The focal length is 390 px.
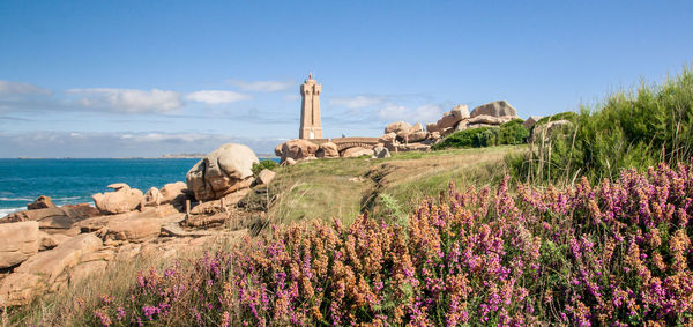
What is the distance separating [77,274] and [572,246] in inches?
396

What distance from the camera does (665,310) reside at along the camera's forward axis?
2.24 m

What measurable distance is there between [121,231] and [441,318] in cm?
1344

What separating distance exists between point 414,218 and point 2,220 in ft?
88.6

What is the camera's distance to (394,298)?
256 cm

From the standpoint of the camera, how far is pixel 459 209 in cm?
326

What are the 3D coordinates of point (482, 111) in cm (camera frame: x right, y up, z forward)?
(1368, 524, 3966)

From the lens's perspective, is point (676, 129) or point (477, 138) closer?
point (676, 129)

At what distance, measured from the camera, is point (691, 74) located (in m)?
6.94

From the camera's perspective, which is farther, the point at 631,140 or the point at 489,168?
the point at 489,168

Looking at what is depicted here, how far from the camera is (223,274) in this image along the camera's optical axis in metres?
3.41

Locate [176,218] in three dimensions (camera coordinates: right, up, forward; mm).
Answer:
(-6874, -2237, 15875)

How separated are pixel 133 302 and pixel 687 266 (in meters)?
4.23

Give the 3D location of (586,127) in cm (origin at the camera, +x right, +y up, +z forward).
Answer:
(448, 67, 736)

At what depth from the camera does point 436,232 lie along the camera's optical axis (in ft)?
9.62

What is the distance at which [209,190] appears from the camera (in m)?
17.6

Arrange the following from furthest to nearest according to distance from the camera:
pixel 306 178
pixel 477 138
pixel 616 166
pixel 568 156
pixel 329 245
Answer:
pixel 477 138 → pixel 306 178 → pixel 568 156 → pixel 616 166 → pixel 329 245

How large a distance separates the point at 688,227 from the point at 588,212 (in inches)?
25.2

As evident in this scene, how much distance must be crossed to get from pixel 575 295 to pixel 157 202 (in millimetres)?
22844

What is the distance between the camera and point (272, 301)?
9.42 ft

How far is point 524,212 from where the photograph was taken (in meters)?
3.57

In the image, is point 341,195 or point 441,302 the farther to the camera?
point 341,195

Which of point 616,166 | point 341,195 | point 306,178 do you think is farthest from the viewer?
point 306,178
